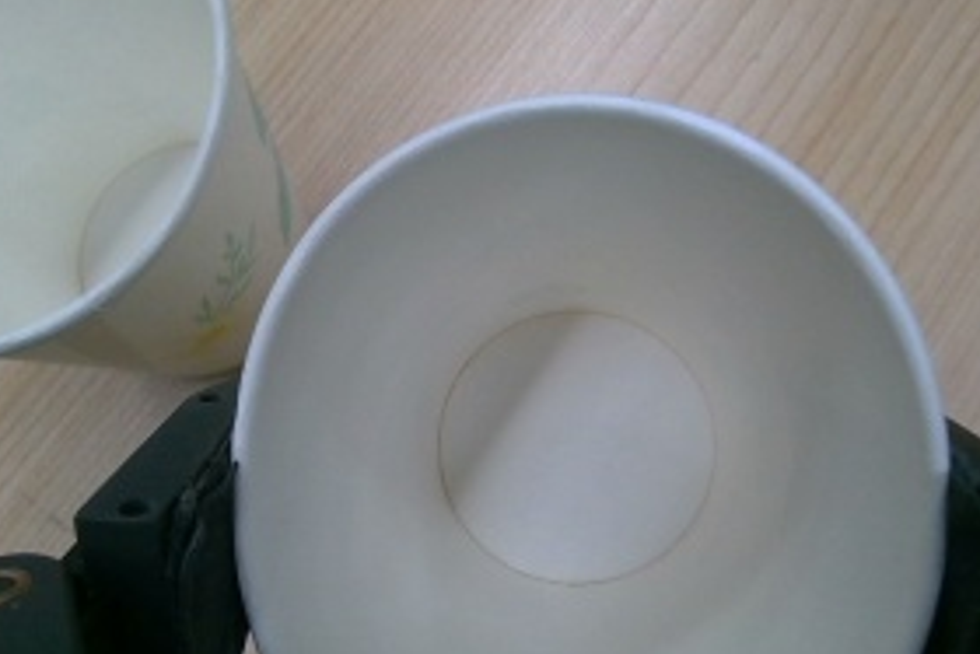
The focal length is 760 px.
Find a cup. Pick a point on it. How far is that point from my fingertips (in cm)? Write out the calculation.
Where the fingertips would meet: at (530, 463), depth ≈ 11.4 cm
Cup: at (593, 424), depth ≈ 13.6 cm
Ahead = object depth - fingertip depth = 13.6 - 11.4 = 2.2 cm
Right of the fingertips ≈ 1.3 cm
Down from the fingertips ≈ -0.5 cm
Straight-line distance = sqrt(ahead^2 + right^2 + down^2) = sqrt(2.2^2 + 1.3^2 + (-0.5)^2) = 2.6 cm
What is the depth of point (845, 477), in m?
0.088
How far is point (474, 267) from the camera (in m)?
0.104
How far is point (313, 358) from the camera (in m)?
0.087
